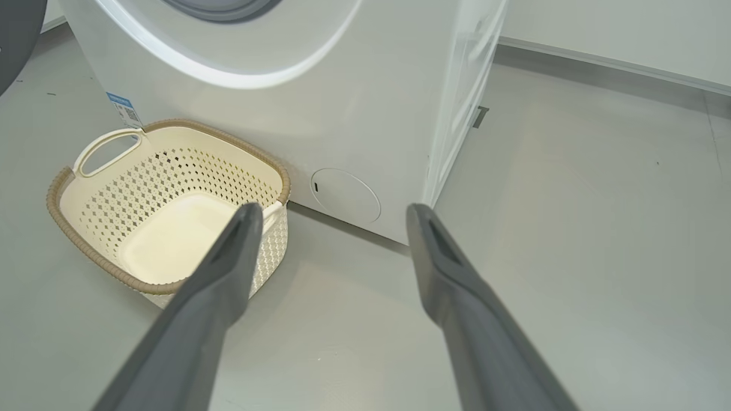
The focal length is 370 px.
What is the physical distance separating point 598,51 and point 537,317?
59.1cm

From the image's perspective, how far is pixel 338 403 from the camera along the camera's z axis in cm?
39.8

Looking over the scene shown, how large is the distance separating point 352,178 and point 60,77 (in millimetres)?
851

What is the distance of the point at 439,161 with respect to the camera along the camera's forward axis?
1.447 ft

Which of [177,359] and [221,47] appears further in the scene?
[221,47]

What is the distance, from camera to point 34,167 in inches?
23.85

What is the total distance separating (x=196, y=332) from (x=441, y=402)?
1.339 feet

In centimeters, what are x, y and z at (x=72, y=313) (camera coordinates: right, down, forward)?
(-37.4, 14.1, 43.6)

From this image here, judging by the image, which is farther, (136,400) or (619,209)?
(619,209)

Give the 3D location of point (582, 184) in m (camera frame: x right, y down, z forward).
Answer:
(0.349, -0.035, 0.639)

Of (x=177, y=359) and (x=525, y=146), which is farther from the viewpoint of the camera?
(x=525, y=146)

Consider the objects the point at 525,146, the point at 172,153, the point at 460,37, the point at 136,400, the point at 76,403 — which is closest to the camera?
the point at 136,400

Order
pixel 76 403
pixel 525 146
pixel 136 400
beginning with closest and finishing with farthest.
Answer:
pixel 136 400, pixel 76 403, pixel 525 146

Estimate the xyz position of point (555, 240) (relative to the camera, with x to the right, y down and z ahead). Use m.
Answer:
(0.269, 0.049, 0.564)

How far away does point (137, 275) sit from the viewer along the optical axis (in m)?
0.468

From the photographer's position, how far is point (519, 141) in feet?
2.300

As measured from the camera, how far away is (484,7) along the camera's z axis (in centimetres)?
35.8

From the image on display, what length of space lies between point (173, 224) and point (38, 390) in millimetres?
252

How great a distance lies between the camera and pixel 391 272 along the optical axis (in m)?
0.506

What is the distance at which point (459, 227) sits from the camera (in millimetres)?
565

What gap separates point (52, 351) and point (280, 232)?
309mm

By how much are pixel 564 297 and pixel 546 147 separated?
0.981 feet

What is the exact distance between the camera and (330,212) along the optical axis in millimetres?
525
